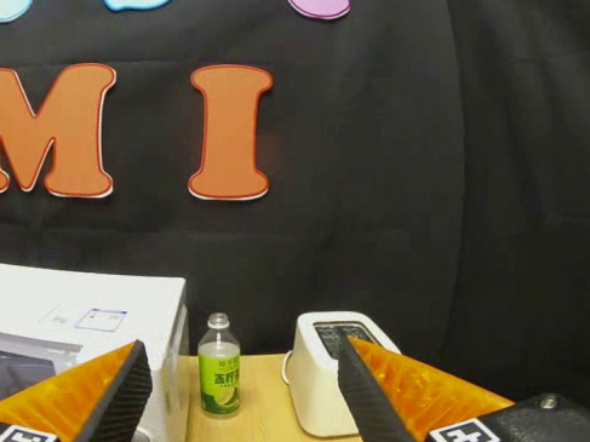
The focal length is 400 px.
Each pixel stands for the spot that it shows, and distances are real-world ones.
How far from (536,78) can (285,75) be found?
1.851 ft

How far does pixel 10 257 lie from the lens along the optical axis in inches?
26.23

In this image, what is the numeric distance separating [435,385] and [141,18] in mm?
850

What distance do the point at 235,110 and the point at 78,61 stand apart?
1.183 ft

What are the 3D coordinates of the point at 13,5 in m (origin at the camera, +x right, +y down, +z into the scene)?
(-0.634, -0.548, 0.576)

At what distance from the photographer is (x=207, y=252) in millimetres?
755

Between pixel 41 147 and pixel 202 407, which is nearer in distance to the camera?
pixel 202 407

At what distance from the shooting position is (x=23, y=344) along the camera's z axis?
0.29 meters

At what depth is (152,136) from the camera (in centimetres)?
70.0

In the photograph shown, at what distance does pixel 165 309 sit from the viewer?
0.43m

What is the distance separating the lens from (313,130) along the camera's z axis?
77.4 cm

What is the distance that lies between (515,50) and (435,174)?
393 mm

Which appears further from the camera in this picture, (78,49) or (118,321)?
(78,49)

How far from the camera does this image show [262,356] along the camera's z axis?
0.73 metres

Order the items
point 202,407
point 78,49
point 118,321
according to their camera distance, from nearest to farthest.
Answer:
point 118,321, point 202,407, point 78,49

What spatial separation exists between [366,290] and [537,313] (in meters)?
0.39

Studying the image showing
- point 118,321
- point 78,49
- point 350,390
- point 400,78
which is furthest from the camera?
point 400,78

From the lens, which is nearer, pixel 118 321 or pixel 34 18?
pixel 118 321

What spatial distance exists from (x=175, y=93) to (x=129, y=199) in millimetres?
256

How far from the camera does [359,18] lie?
30.46 inches

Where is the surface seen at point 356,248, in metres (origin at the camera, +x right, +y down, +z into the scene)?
(0.134, 0.070, 0.826)

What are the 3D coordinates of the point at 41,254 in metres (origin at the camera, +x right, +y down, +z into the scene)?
(-0.520, 0.097, 0.681)

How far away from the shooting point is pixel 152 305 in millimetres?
439
